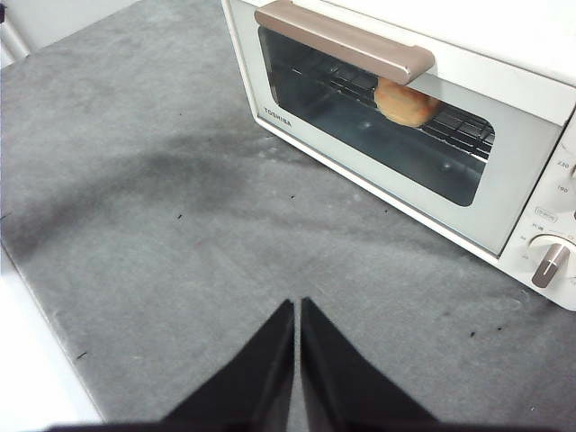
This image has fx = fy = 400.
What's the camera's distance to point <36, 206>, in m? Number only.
0.478
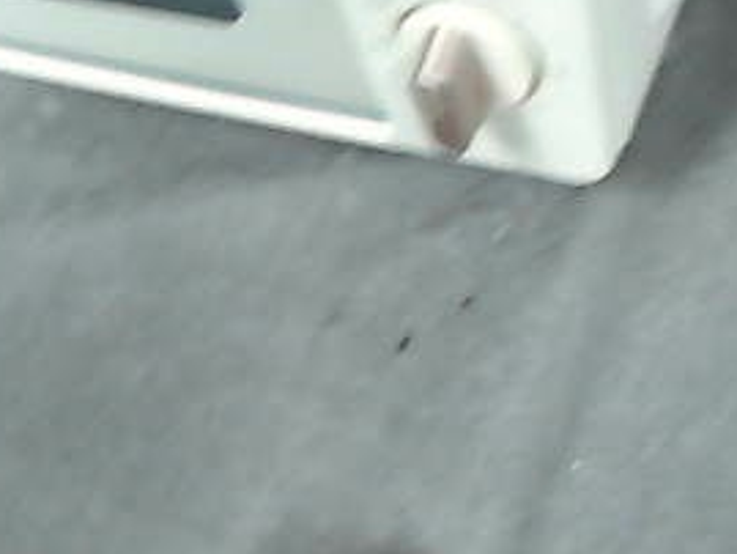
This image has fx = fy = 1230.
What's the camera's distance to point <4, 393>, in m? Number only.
0.392
